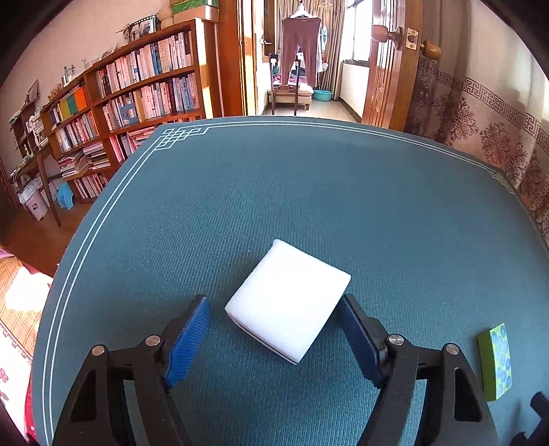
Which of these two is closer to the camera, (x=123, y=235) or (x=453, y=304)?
(x=453, y=304)

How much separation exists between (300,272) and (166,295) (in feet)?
0.298

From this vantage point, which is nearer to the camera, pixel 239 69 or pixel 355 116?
pixel 239 69

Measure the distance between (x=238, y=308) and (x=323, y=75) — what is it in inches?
166.67

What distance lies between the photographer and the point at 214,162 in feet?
0.703

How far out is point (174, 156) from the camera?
228mm

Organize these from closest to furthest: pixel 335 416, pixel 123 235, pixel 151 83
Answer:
pixel 335 416 < pixel 123 235 < pixel 151 83

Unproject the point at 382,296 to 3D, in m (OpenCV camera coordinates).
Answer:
(0.070, 0.036, 0.124)

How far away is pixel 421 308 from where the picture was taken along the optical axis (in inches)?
4.60

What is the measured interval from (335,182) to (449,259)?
13.1 centimetres

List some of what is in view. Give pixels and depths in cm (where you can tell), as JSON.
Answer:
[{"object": "white box", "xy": [288, 302], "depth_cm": 9.6}, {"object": "patterned curtain", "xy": [498, 130]}, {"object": "bookshelf", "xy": [137, 89], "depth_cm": 75.3}]

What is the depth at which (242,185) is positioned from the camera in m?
0.189

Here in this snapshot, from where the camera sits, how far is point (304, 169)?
20.3 cm

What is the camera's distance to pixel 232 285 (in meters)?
0.131

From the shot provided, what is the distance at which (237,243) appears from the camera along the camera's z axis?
151mm

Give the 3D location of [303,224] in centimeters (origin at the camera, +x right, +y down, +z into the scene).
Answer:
(2.1, -1.3, 16.1)

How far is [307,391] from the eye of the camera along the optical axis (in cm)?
9.2

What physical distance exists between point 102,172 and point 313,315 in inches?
70.30
